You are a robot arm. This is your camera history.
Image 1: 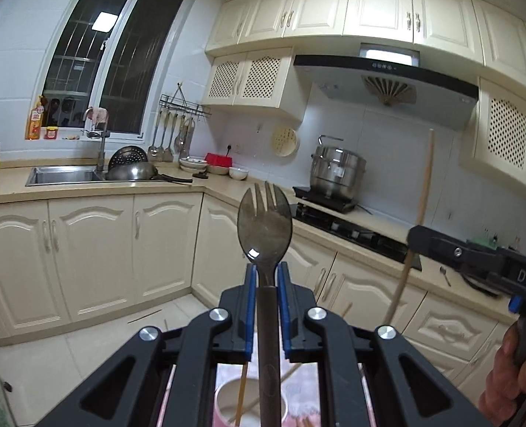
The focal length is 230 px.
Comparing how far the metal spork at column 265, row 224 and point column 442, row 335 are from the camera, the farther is point column 442, row 335.
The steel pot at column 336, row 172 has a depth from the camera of 103.4 cm.
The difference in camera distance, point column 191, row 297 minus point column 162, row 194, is 39.6 cm.
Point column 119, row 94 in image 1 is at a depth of 117.3 cm.
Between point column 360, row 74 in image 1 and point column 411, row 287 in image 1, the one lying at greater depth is point column 360, row 74 in image 1.
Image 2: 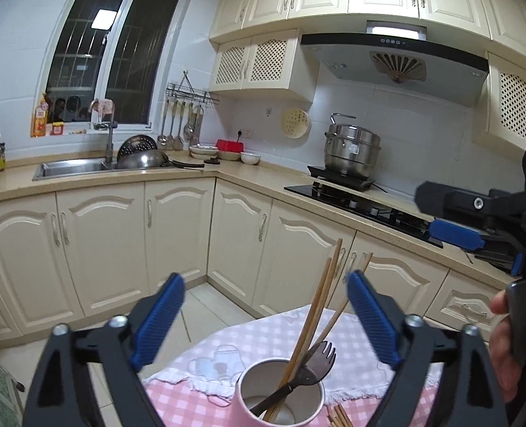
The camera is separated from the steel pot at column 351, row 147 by 96.8 cm.
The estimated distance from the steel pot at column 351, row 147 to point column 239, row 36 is 117.9 cm.
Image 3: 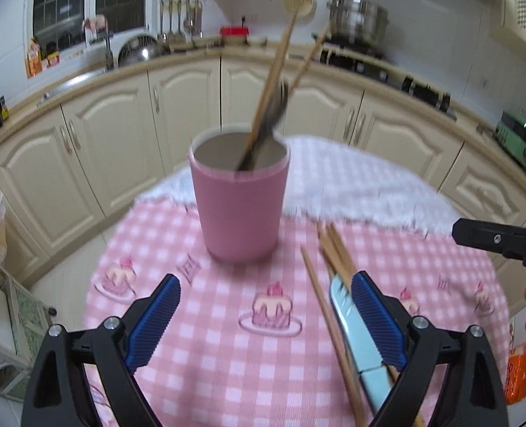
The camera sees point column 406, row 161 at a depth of 70.3 cm.
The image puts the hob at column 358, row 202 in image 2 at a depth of 90.7 cm.
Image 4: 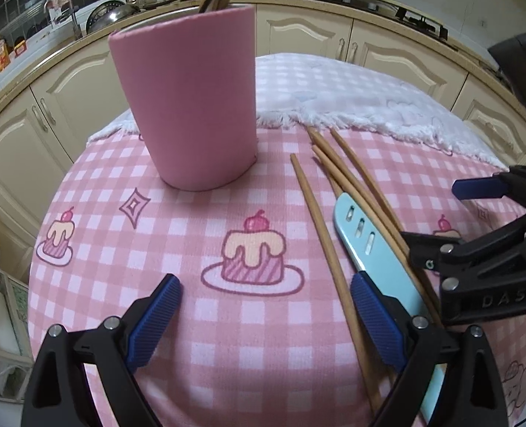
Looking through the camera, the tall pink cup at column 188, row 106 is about 9.7 cm away.
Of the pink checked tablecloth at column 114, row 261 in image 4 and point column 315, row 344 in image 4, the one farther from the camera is the pink checked tablecloth at column 114, row 261 in image 4.
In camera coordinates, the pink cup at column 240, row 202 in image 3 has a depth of 16.3 cm.
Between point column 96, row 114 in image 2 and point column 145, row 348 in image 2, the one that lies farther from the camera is point column 96, row 114 in image 2.
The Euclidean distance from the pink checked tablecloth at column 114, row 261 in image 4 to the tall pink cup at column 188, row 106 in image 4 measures 10.3 cm.
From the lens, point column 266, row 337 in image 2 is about 33.7 cm away.
